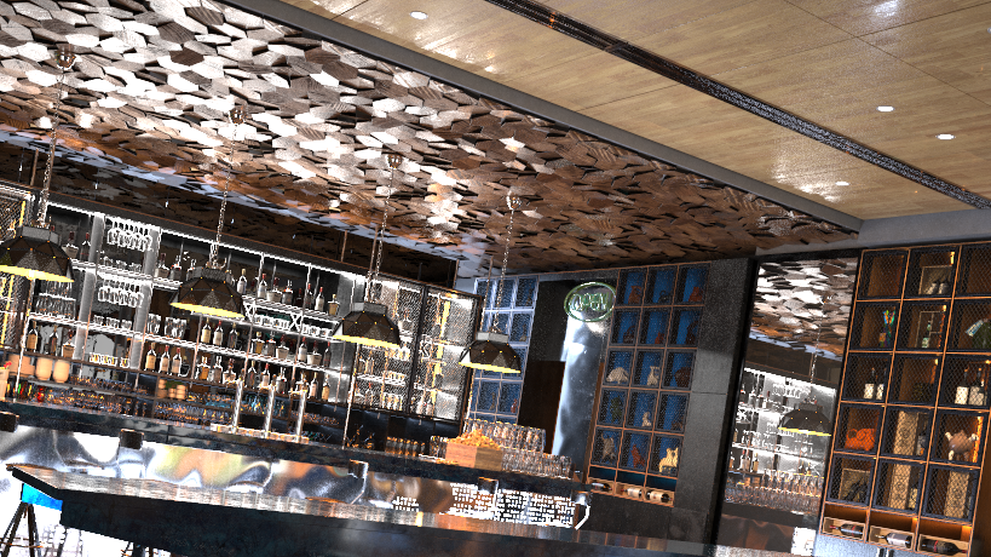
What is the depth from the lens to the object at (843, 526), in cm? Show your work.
Edges: (822, 524), (864, 532)
Physical size across the line of sight ~ 36.2 cm
Size in pixels = sqrt((864 - 822)**2 + (532 - 524)**2) = 43 px
Focal length ~ 1070 px
Distance = focal length * physical size / size in pixels = 1070 * 36.2 / 43 = 900.8 cm
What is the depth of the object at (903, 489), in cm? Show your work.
Edges: (907, 464), (901, 509)
Physical size across the line of sight ~ 36.8 cm
Size in pixels = sqrt((907 - 901)**2 + (509 - 464)**2) = 45 px
Distance = focal length * physical size / size in pixels = 1070 * 36.8 / 45 = 875.0 cm
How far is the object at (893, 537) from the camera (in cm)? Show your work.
Edges: (869, 534), (913, 541)
Physical size across the line of sight ~ 36.0 cm
Size in pixels = sqrt((913 - 869)**2 + (541 - 534)**2) = 45 px
Distance = focal length * physical size / size in pixels = 1070 * 36.0 / 45 = 856.0 cm
